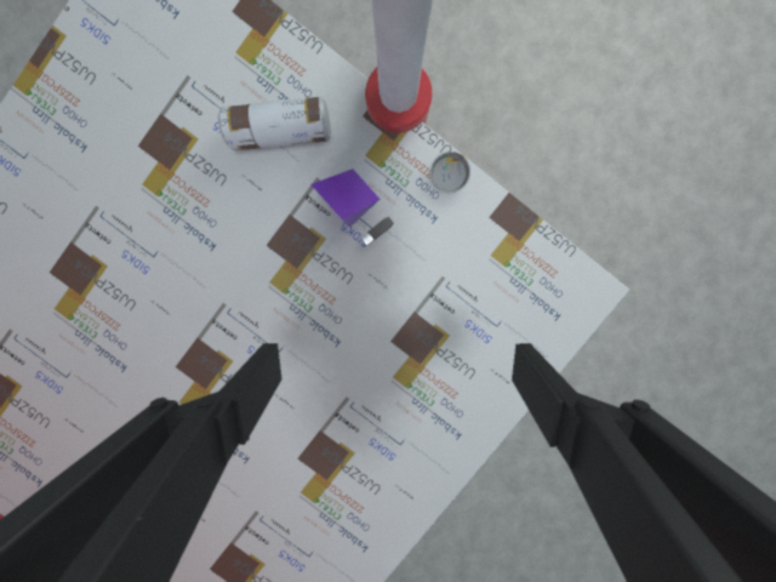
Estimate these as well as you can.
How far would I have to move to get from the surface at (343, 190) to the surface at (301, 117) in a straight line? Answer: 10 centimetres.
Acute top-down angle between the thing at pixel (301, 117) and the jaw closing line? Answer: 5°.
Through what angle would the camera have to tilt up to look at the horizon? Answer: 86°.
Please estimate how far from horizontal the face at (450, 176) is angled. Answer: 0°.
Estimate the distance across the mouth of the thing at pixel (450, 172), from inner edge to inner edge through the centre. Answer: 5 centimetres.
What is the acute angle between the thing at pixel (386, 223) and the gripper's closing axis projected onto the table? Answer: 37°.
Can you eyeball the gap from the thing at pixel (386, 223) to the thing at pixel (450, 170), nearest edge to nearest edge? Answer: 8 centimetres.
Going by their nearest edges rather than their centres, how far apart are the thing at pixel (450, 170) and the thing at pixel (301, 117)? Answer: 14 centimetres.
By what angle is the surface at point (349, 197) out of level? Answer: 52°.
